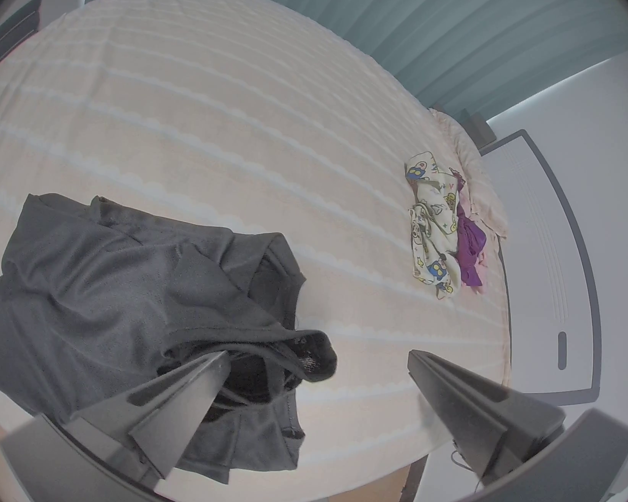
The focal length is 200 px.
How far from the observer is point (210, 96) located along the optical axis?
0.216 metres

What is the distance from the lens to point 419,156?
394 millimetres

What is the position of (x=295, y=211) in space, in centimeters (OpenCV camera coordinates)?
(-2.2, -4.8, 23.5)

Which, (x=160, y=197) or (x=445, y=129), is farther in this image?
(x=445, y=129)

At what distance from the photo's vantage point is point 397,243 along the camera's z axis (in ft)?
1.059

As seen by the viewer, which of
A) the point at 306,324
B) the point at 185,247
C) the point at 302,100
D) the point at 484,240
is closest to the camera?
the point at 185,247

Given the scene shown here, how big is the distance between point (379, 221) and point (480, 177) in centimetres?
75.2

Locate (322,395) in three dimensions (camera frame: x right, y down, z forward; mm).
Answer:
(8, 158, 186)

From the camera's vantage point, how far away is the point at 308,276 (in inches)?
8.64

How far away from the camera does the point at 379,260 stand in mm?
287

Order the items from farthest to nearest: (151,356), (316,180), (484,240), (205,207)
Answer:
(484,240) > (316,180) > (205,207) > (151,356)

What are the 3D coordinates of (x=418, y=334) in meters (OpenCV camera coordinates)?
(0.175, 0.139, 0.293)

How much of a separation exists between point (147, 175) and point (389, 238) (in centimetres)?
33.3

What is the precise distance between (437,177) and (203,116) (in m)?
0.428

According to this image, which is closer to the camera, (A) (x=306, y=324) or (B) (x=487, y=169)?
(A) (x=306, y=324)

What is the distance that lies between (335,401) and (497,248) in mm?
1101

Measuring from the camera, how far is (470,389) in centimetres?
4.6

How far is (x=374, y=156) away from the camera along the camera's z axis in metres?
0.369

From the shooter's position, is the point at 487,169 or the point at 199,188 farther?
the point at 487,169

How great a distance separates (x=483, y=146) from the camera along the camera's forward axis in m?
0.978

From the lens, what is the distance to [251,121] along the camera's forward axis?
0.785 feet

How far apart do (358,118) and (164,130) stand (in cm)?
38.0

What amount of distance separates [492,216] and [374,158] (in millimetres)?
777
